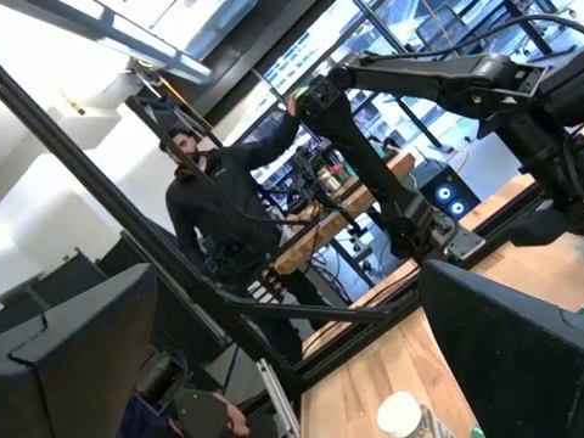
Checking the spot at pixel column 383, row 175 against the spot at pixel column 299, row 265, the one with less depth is the spot at pixel column 383, row 175.
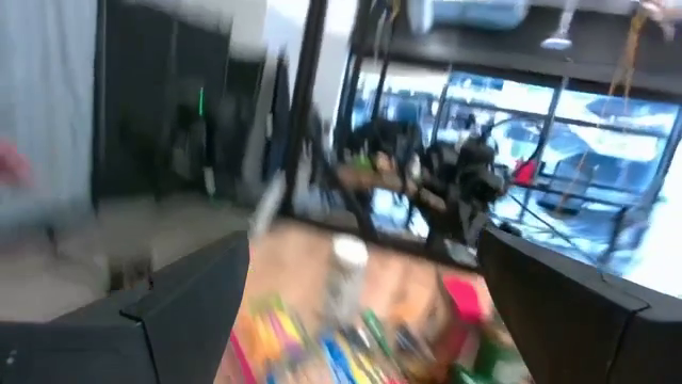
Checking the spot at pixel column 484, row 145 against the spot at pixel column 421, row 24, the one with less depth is the spot at pixel column 484, row 145.
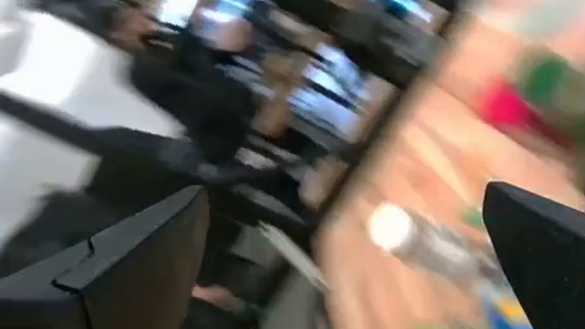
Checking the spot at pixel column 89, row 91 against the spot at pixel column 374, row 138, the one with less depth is the spot at pixel column 374, row 138.
